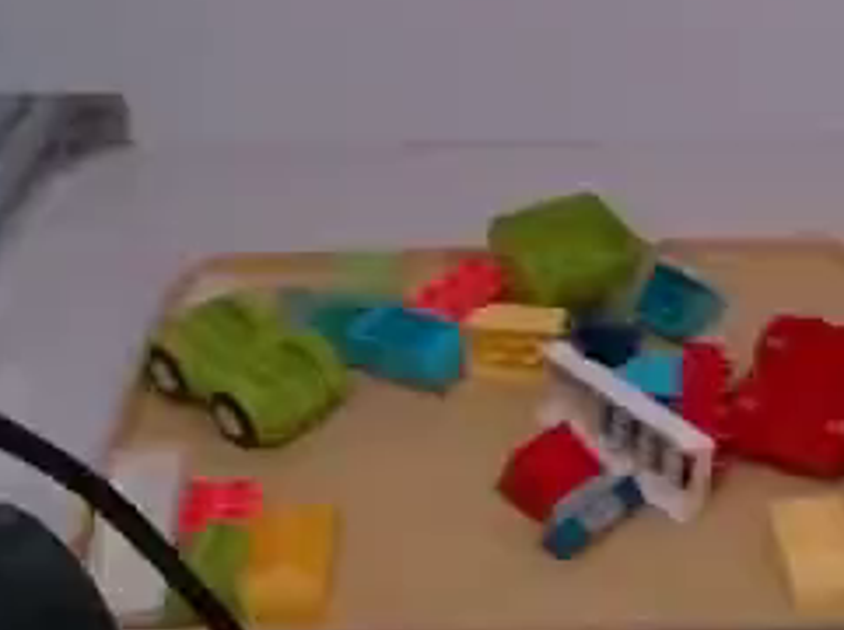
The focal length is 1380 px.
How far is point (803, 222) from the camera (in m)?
0.807
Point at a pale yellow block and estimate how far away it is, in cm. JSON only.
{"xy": [506, 341], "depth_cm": 67.5}
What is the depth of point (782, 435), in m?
0.618
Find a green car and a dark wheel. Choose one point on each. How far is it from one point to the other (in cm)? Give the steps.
Green car: at (271, 376), depth ≈ 65.1 cm
Dark wheel: at (162, 369), depth ≈ 66.5 cm
Offset across the image ≈ 5.6 cm
Depth offset = 66.5 - 65.1 = 1.4 cm
Straight-line distance = √(offset across the image² + depth offset²) = √(5.6² + 1.4²) = 5.8 cm
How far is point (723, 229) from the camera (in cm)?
80.4
